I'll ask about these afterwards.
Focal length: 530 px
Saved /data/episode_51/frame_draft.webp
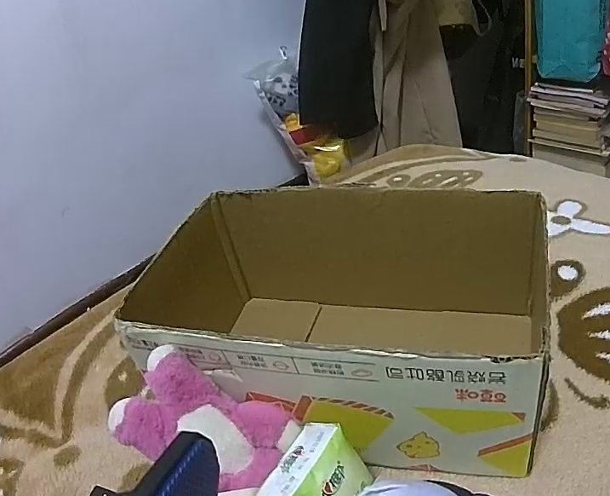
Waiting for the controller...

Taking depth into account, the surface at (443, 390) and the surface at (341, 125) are 106 cm apart.
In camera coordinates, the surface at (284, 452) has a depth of 27 cm.
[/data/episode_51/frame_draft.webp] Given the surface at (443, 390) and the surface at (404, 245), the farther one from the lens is the surface at (404, 245).
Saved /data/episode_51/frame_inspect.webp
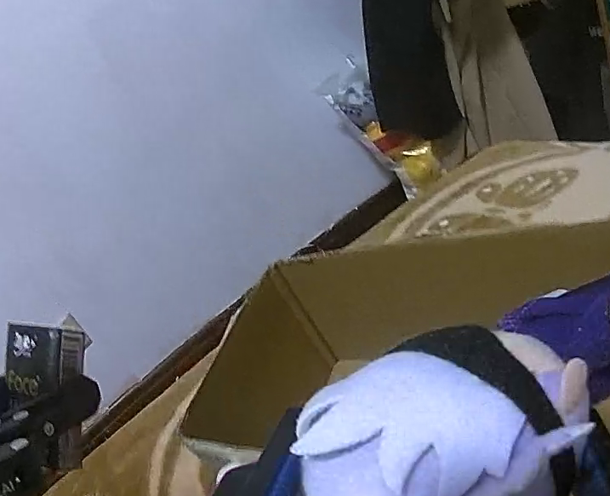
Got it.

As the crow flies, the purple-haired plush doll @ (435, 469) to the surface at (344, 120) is 129 cm.
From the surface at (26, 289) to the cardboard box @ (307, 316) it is 93 cm.
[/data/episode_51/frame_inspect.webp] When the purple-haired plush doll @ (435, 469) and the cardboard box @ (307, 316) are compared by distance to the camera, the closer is the purple-haired plush doll.
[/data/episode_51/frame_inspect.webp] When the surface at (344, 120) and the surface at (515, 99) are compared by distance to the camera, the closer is the surface at (515, 99).
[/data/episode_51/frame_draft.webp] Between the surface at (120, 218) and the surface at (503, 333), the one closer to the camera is the surface at (503, 333).
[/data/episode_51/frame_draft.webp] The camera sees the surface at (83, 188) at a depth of 115 cm.
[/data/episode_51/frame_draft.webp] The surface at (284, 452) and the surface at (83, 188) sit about 105 cm from each other.
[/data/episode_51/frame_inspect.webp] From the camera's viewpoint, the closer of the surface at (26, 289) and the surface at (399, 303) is the surface at (399, 303).
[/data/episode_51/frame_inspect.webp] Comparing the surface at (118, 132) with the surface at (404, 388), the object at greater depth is the surface at (118, 132).
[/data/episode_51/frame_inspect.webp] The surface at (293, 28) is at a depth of 119 cm.
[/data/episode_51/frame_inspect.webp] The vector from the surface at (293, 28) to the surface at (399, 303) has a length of 103 cm.
